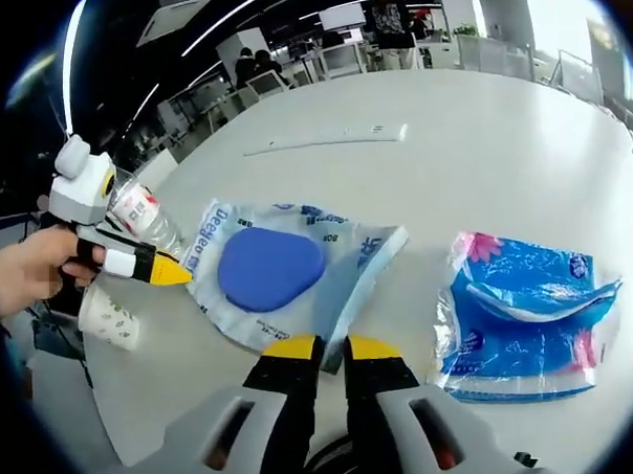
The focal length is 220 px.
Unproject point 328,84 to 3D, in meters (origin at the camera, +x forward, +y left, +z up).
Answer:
(0.660, -0.037, 0.553)

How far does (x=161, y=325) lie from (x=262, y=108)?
788mm

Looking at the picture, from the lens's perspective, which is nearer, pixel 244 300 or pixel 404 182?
pixel 244 300

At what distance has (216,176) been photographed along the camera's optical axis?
15.20 inches

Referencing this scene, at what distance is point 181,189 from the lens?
1.418 ft

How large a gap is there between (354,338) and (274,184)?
8.79 inches

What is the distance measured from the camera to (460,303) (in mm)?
84

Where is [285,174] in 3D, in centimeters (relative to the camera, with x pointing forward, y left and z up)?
(28.2, 4.1, 8.3)

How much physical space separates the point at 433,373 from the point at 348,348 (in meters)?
0.047

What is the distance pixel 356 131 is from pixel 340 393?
320 millimetres

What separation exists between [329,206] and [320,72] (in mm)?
3589

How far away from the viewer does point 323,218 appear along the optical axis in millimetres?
188

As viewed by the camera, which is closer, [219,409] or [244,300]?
[219,409]

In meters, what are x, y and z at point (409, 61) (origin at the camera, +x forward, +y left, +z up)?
(1.639, -0.958, 1.886)

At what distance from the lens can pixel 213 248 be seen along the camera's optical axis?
21.7 centimetres

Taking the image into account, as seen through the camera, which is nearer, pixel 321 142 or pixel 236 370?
pixel 236 370

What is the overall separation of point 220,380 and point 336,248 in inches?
5.40

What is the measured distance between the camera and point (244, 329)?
141 millimetres

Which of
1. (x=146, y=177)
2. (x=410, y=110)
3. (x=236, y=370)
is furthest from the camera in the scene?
(x=146, y=177)

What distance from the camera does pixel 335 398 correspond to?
10.3cm

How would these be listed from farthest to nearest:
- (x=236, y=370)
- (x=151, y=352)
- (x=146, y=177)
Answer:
1. (x=146, y=177)
2. (x=151, y=352)
3. (x=236, y=370)

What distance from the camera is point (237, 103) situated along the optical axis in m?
3.266

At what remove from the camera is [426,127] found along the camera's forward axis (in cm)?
25.4
